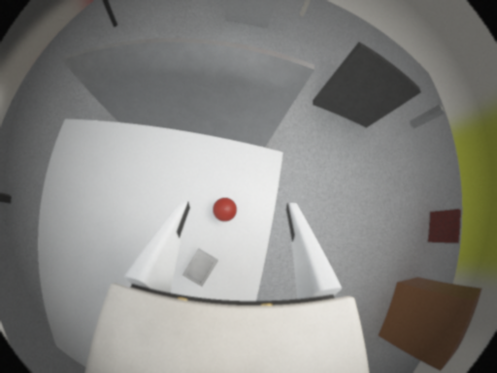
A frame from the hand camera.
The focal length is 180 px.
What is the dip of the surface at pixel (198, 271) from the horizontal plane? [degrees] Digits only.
1
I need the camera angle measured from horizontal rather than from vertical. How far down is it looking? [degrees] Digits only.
78
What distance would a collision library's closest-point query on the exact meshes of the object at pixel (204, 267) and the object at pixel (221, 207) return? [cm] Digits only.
8.8
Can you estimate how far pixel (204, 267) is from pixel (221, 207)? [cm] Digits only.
16.4
